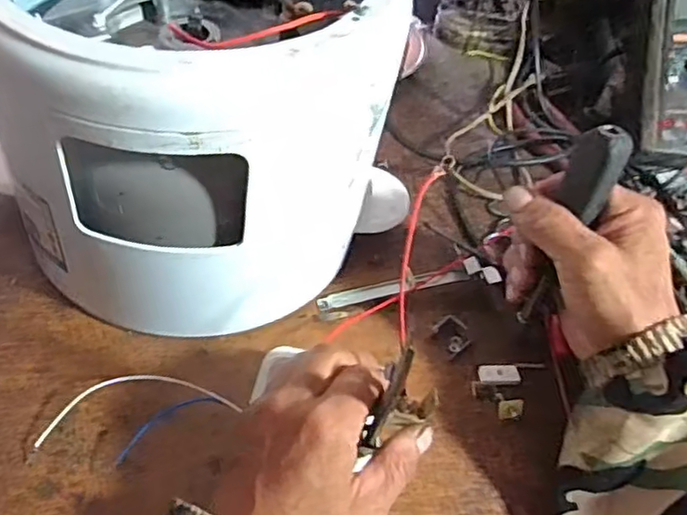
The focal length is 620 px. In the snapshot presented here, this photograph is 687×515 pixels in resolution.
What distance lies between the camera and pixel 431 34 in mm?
726

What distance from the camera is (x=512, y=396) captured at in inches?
16.83

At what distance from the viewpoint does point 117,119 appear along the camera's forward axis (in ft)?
0.899

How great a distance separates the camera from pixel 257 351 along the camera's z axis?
414 mm

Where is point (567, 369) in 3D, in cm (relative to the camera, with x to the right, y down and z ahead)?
(14.8, 7.7, 44.6)

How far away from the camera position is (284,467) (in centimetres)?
29.3

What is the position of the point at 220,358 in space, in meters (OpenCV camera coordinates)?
(-0.085, 0.069, 0.406)

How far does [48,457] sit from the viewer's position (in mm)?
342

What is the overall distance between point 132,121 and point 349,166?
142mm

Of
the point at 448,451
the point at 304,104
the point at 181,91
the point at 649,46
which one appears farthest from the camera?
the point at 649,46

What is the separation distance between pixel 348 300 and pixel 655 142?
1.037 feet

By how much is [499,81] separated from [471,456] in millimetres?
422

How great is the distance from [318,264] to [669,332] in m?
0.208

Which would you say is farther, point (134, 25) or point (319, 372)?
point (134, 25)

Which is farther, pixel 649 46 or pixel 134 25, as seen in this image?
pixel 649 46

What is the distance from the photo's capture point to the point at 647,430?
341mm

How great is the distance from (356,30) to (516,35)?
0.442m

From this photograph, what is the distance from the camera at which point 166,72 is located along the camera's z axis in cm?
27.1

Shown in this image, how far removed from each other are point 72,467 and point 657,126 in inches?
21.55

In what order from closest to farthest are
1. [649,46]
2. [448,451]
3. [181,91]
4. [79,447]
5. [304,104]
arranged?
[181,91], [304,104], [79,447], [448,451], [649,46]

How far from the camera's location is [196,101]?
10.99 inches

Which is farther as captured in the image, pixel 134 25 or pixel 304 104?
pixel 134 25

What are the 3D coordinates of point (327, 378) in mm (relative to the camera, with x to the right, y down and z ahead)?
(-10, 64, 326)
